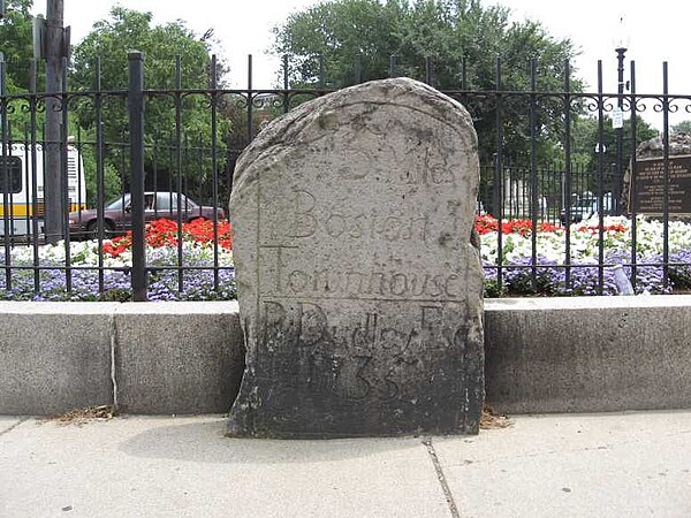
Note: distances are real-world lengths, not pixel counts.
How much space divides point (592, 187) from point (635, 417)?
19025 millimetres

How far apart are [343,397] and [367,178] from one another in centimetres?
115

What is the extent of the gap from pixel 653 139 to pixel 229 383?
15631 mm

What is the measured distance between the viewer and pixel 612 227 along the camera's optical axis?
8164 mm

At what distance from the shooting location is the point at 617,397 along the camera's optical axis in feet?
14.6

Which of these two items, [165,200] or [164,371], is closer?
[164,371]

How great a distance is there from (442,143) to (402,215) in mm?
428

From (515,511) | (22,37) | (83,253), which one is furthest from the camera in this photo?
(22,37)

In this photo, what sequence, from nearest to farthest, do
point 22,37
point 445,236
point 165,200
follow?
point 445,236, point 165,200, point 22,37

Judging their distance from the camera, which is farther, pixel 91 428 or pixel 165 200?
pixel 165 200

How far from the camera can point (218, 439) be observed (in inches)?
159

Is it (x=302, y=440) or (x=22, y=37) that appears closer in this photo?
(x=302, y=440)

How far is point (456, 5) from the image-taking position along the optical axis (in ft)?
109

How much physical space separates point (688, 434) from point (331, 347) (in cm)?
192

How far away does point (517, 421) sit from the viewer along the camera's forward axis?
4352 millimetres

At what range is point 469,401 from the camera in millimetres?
4039

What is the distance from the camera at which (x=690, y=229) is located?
8805 mm

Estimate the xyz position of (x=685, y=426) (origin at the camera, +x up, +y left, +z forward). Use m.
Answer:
(-0.91, -1.84, 4.20)

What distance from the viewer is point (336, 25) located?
36.3 meters

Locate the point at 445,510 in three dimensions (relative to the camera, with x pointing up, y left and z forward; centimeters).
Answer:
(-102, -40, 315)

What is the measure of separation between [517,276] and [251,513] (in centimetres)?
330

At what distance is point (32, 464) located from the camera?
146 inches

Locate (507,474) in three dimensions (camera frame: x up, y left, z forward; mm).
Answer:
(-979, -734, 3521)
